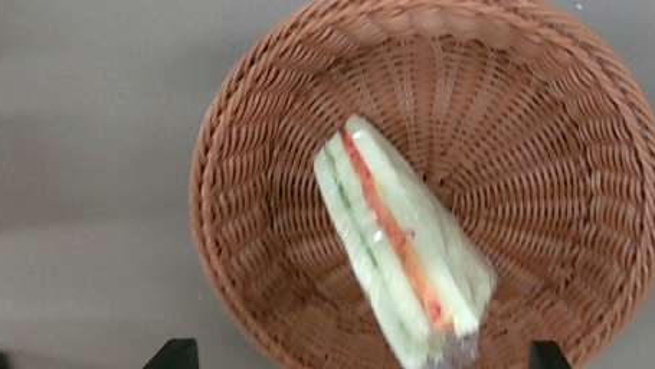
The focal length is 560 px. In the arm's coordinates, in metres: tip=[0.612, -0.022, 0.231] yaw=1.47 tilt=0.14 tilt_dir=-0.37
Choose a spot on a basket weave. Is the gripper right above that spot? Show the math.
Basket weave: at (526, 124)
Going straight down, the gripper lands at: (397, 174)
Error right in the picture ≈ 0.080 m
Error up in the picture ≈ 0.018 m
Picture right, in the arm's axes = (cos(yaw), sin(yaw)) = (cos(1.47), sin(1.47)) = (0.101, 0.995)
Picture up, in the arm's axes = (-sin(yaw), cos(yaw)) = (-0.995, 0.101)
Move = error right × picture right + error up × picture up = 0.080 × (0.101, 0.995) + 0.018 × (-0.995, 0.101) = (-0.010, 0.081) m
New position = tip + move = (0.612, -0.022) + (-0.010, 0.081) = (0.602, 0.059) m
Length of the move = √((-0.010)² + 0.081²) = 0.082 m
Lined up (within 0.02 m)? 0.082 ≥ 0.02, so no
